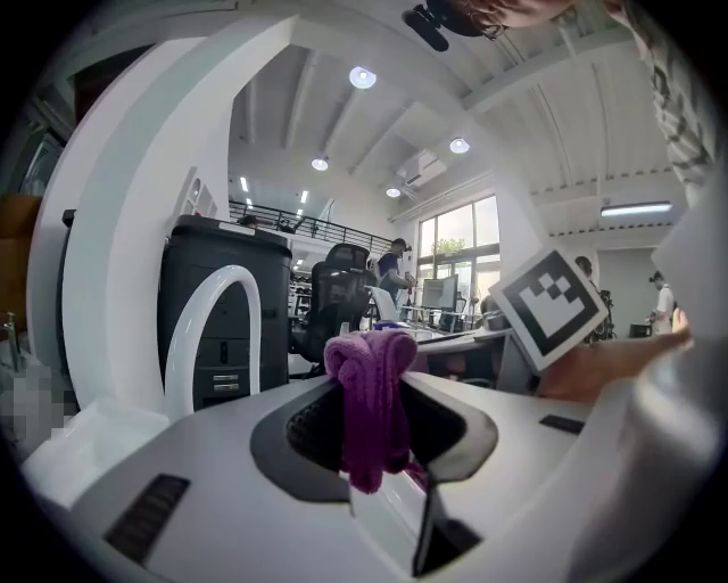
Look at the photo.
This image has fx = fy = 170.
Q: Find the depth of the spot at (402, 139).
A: 12.8 ft
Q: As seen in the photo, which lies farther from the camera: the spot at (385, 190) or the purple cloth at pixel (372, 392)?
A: The spot at (385, 190)
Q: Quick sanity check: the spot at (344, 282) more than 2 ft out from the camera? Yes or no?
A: Yes
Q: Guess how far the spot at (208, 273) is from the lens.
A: 1.6 ft
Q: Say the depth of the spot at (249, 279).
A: 0.5 ft
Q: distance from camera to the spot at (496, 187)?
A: 12.0 ft
